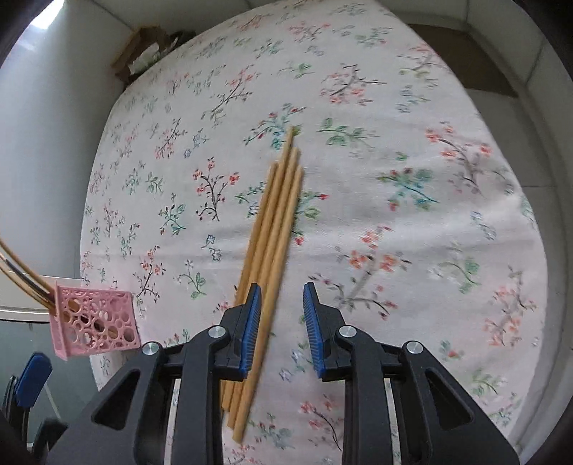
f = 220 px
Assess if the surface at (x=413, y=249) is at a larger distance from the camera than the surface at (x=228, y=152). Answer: no
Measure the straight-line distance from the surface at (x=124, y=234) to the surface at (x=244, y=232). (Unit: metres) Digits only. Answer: 0.181
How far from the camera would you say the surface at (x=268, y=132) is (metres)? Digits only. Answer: 0.169
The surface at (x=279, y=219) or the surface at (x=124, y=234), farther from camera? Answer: surface at (x=124, y=234)
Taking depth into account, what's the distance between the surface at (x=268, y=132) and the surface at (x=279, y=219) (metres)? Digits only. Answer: 0.077
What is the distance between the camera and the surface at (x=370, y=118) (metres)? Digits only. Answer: 0.140
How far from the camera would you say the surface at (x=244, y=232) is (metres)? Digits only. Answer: 0.163
